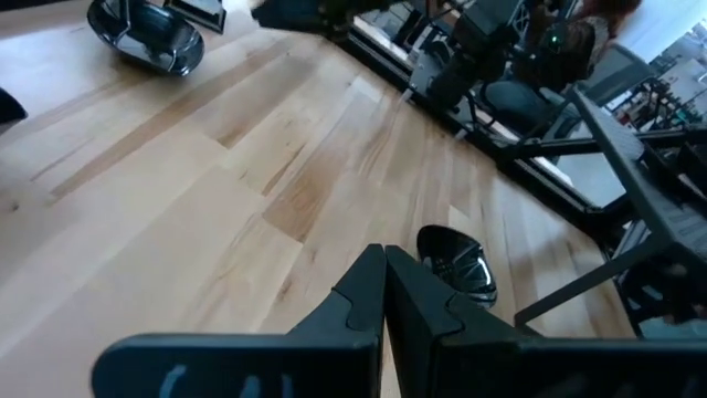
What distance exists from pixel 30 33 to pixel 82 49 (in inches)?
1.17

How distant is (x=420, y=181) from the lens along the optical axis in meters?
0.43

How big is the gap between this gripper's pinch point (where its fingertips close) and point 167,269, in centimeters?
15.6

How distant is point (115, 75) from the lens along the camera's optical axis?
0.28 meters

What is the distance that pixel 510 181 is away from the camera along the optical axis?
58.0cm

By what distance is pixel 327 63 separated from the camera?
492 mm

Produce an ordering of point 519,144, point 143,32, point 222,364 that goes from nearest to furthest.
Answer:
point 222,364, point 143,32, point 519,144

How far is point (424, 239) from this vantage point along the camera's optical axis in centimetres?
32.7

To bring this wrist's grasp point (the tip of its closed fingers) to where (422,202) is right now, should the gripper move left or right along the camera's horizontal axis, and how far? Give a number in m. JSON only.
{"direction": "right", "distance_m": 0.064}

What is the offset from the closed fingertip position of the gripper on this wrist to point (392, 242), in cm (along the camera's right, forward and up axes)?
(2.4, 22.0, -1.8)

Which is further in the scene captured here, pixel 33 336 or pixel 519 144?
pixel 519 144

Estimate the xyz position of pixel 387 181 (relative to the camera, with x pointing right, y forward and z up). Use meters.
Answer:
(0.034, 0.389, 0.022)

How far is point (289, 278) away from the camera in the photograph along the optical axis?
249 mm

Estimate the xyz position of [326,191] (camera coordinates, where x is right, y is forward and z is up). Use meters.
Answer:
(-0.027, 0.325, 0.010)

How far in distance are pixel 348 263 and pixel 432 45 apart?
0.57m

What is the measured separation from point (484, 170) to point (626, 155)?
20.9cm

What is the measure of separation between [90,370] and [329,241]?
0.553ft

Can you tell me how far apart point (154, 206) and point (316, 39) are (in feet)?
1.28

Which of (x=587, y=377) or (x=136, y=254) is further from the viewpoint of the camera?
(x=136, y=254)

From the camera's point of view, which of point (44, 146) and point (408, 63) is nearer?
point (44, 146)

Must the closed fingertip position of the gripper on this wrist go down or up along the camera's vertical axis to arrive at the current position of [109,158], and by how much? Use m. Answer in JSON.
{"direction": "up", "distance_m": 0.048}

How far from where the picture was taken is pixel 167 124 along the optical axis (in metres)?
0.28

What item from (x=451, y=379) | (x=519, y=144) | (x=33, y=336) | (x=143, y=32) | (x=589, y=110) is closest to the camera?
(x=451, y=379)

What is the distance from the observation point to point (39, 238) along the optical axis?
7.19 inches

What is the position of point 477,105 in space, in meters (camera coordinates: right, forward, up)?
(0.210, 0.616, 0.167)

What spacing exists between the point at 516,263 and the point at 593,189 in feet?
1.24

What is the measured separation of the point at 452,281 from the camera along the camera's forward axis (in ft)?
1.07
